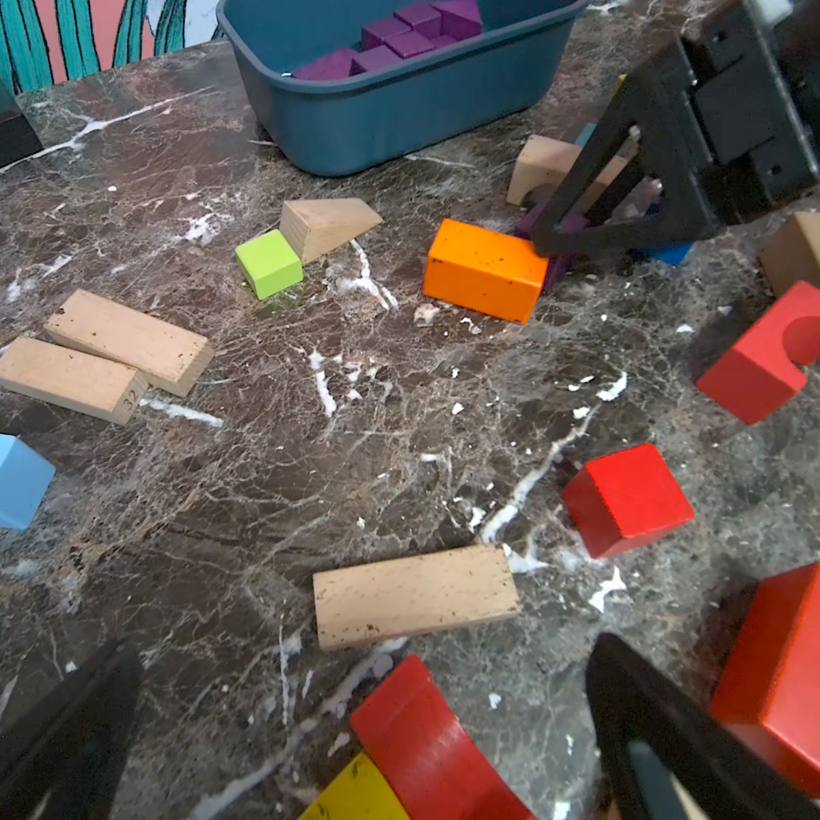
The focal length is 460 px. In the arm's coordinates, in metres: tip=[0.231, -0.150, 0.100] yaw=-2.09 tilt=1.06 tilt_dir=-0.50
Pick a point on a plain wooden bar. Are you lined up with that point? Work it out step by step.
Plain wooden bar: at (442, 590)
Going straight down, the gripper lands at: (370, 688)
Offset right in the image ≈ 0.028 m
Offset up in the image ≈ 0.028 m
Image right, in the arm's axes = (cos(yaw), sin(yaw)) = (cos(-2.09), sin(-2.09)) = (-0.496, -0.868)
Image up, in the arm's axes = (-sin(yaw), cos(yaw)) = (0.868, -0.496)
Move = offset right × image right + offset up × image up = 0.028 × (-0.496, -0.868) + 0.028 × (0.868, -0.496) = (0.010, -0.038) m
Goal = tip + move = (0.231, -0.150) + (0.010, -0.038) = (0.241, -0.188) m
Length of the move = √(0.010² + (-0.038)²) = 0.039 m
Lined up (within 0.02 m)? 0.039 ≥ 0.02, so no
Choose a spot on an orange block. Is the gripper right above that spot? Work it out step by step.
Orange block: at (483, 266)
Going straight down, the gripper lands at: (370, 688)
Offset right in the image ≈ 0.061 m
Offset up in the image ≈ 0.172 m
Image right, in the arm's axes = (cos(yaw), sin(yaw)) = (cos(-2.09), sin(-2.09)) = (-0.496, -0.868)
Image up, in the arm's axes = (-sin(yaw), cos(yaw)) = (0.868, -0.496)
Move = offset right × image right + offset up × image up = 0.061 × (-0.496, -0.868) + 0.172 × (0.868, -0.496) = (0.119, -0.138) m
Goal = tip + move = (0.231, -0.150) + (0.119, -0.138) = (0.350, -0.288) m
Length of the move = √(0.119² + (-0.138)²) = 0.182 m
Lined up (within 0.02 m)? 0.182 ≥ 0.02, so no
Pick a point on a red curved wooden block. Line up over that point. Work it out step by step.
Red curved wooden block: at (756, 380)
Going straight down, the gripper lands at: (370, 688)
Offset right in the image ≈ 0.172 m
Offset up in the image ≈ 0.106 m
Image right, in the arm's axes = (cos(yaw), sin(yaw)) = (cos(-2.09), sin(-2.09)) = (-0.496, -0.868)
Image up, in the arm's axes = (-sin(yaw), cos(yaw)) = (0.868, -0.496)
Move = offset right × image right + offset up × image up = 0.172 × (-0.496, -0.868) + 0.106 × (0.868, -0.496) = (0.007, -0.202) m
Goal = tip + move = (0.231, -0.150) + (0.007, -0.202) = (0.238, -0.352) m
Length of the move = √(0.007² + (-0.202)²) = 0.202 m
Lined up before the move (within 0.02 m)? 0.202 ≥ 0.02, so no
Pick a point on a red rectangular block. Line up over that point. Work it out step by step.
Red rectangular block: at (806, 695)
Going straight down, the gripper lands at: (370, 688)
Offset right in the image ≈ 0.133 m
Offset up in the image ≈ -0.005 m
Image right, in the arm's axes = (cos(yaw), sin(yaw)) = (cos(-2.09), sin(-2.09)) = (-0.496, -0.868)
Image up, in the arm's axes = (-sin(yaw), cos(yaw)) = (0.868, -0.496)
Move = offset right × image right + offset up × image up = 0.133 × (-0.496, -0.868) + (-0.005) × (0.868, -0.496) = (-0.070, -0.113) m
Goal = tip + move = (0.231, -0.150) + (-0.070, -0.113) = (0.161, -0.263) m
Length of the move = √((-0.070)² + (-0.113)²) = 0.133 m
Lined up before the move (within 0.02 m)? 0.133 ≥ 0.02, so no
